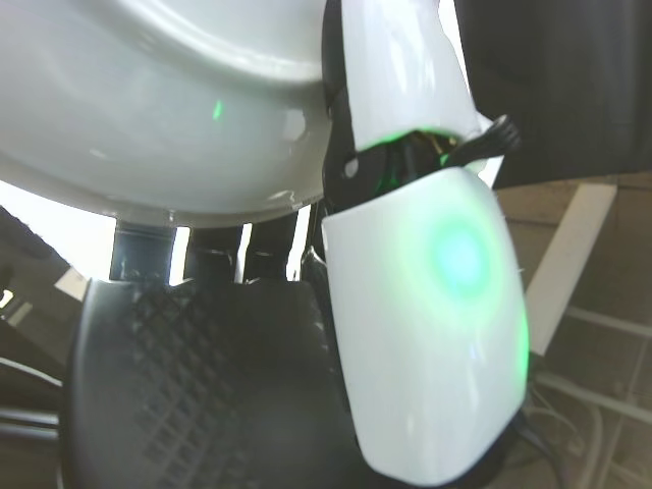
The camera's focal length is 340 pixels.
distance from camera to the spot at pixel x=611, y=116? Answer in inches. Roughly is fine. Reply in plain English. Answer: The spot at pixel x=611, y=116 lies at roughly 29 inches from the camera.
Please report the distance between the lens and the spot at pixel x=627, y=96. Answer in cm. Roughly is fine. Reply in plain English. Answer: The spot at pixel x=627, y=96 is at a depth of 70 centimeters.
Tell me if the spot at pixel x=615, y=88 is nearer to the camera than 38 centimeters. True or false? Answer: False.
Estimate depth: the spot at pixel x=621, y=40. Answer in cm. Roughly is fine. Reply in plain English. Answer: Seen from the camera, the spot at pixel x=621, y=40 lies at a depth of 62 centimeters.
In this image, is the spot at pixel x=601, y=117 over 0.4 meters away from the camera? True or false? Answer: True.
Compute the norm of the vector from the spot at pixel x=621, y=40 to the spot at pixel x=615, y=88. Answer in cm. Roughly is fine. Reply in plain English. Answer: The estimated distance from the spot at pixel x=615, y=88 to the spot at pixel x=621, y=40 is 10 centimeters.
